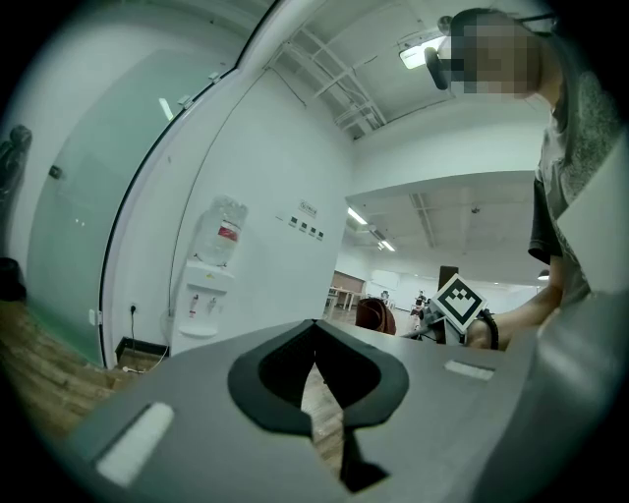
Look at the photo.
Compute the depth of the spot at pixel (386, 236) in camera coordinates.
488.4 centimetres.
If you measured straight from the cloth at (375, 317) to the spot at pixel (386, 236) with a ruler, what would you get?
531.0 centimetres.
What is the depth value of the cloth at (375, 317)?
19.4 centimetres.
